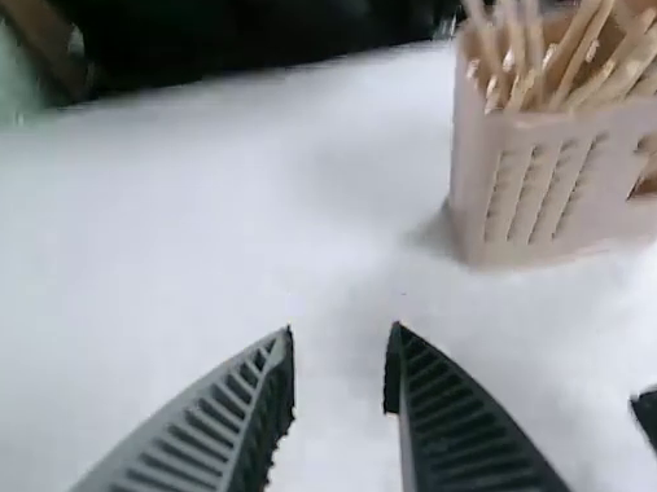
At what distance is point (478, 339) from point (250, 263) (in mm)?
155

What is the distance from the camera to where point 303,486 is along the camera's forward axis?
0.333 metres

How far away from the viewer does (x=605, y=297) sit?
36.6 cm

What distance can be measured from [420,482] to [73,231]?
0.404 metres

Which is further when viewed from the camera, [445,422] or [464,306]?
[464,306]

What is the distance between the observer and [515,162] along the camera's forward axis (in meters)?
0.291

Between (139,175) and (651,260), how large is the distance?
1.195ft

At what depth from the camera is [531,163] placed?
11.55 inches

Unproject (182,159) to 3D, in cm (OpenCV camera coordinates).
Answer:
(-11.5, -6.8, 45.9)

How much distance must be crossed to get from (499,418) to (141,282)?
1.108ft

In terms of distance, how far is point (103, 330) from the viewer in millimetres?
386

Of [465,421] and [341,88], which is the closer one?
[465,421]

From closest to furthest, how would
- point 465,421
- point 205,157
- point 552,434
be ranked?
point 465,421, point 552,434, point 205,157

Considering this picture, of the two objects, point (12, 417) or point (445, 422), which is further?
point (12, 417)

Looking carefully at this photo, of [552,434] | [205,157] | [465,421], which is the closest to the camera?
[465,421]

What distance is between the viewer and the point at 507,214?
332 mm

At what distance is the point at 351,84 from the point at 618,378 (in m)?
0.288

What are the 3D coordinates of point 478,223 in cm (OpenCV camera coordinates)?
(8.7, -1.3, 34.3)

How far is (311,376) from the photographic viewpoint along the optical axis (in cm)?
35.8

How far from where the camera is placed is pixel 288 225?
0.412 m

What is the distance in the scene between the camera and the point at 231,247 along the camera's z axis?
16.06 inches

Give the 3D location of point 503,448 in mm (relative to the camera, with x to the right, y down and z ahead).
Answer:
(28, 32, 95)

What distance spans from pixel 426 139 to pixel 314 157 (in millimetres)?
86
